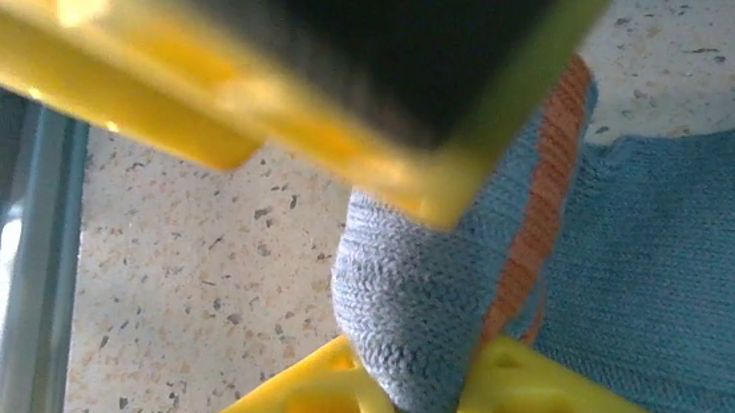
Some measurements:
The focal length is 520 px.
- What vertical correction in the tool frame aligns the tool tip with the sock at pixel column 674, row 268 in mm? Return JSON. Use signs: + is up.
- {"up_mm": 9}
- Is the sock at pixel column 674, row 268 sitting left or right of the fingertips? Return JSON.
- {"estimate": "right"}
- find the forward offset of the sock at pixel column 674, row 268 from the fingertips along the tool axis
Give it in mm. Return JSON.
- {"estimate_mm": 18}
